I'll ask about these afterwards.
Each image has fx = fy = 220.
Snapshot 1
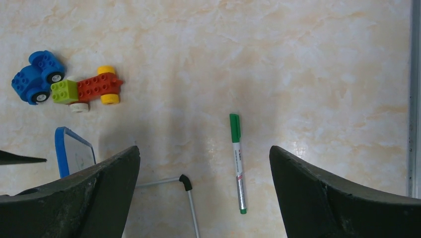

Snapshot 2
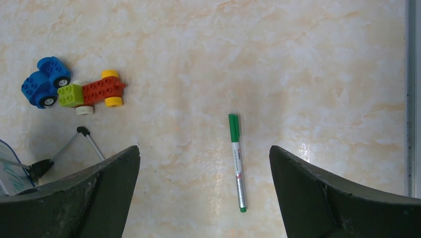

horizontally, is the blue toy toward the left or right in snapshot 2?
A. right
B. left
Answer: B.
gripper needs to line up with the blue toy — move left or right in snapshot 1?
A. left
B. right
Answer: A.
